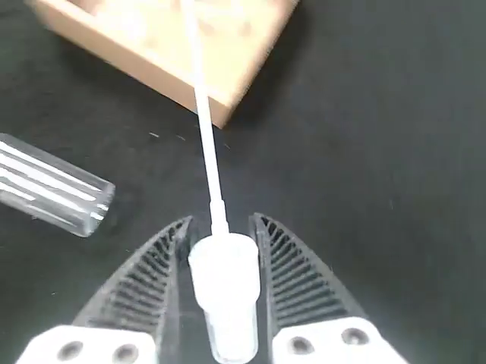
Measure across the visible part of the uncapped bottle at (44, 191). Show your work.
Real span ≈ 4.3 cm
Opposite edges: (33, 215), (60, 158)
Span in pixels = √((60 - 33)² + (215 - 158)²) = 63 px
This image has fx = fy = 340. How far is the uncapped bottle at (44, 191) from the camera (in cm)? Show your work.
Distance = focal length × real span / span in pixels = 340 × 4.3 / 63 = 23.2 cm
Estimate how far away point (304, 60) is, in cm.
30.5
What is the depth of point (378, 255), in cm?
28.8
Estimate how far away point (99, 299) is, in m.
0.088
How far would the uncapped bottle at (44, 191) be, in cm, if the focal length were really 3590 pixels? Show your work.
Distance = focal length × real span / span in pixels = 3590 × 4.3 / 63 = 245.0 cm
